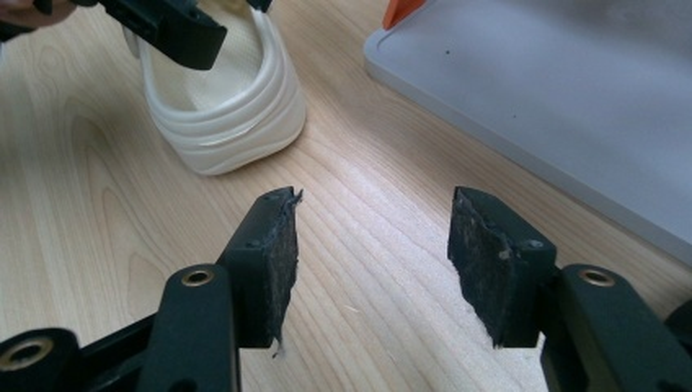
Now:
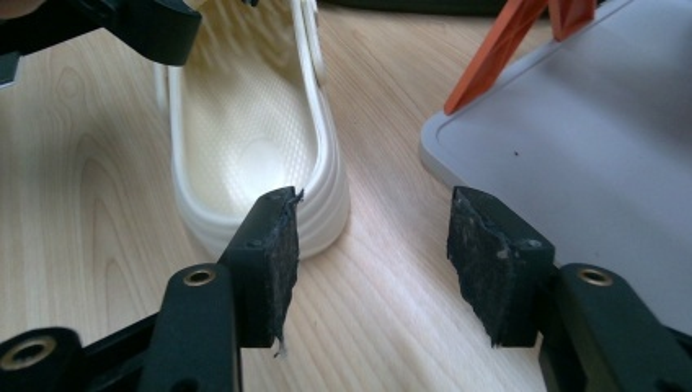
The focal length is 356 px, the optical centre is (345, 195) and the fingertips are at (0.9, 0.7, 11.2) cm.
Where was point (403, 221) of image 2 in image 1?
[354, 120]
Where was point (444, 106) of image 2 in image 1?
[382, 24]
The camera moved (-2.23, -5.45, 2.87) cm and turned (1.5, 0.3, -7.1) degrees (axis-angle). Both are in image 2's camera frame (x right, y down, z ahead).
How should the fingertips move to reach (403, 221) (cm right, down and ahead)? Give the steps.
In image 1: (354, 120)
Lens distortion: small
With the camera's turn undone = (354, 120) rotated by (-1.5, -0.3, 7.1) degrees = (361, 131)
Shift in y = 131 - 221 = -90 px
Pixels from centre = 131 - 195 = -64 px
Depth = (focal length * move down - pixels from centre * move ahead) / shift = (356 * (-5.45) - (-64) * 2.87) / (-90) = (-1940.2 - (-183.68)) / (-90) = -1756.52 / (-90) = 19.5 cm
Right of the camera = (x - centre x) * depth / focal length = (403 - 345) * 19.5 / 356 = 3.2 cm
Down from the camera = (y - centre y) * depth / focal length = (221 - 195) * 19.5 / 356 = 1.4 cm
Offset = (right, down, depth) - fingertips = (3.2, 1.4, 19.5) - (0.9, 0.7, 11.2) = (2.3, 0.7, 8.3) cm
Between the fingers? no
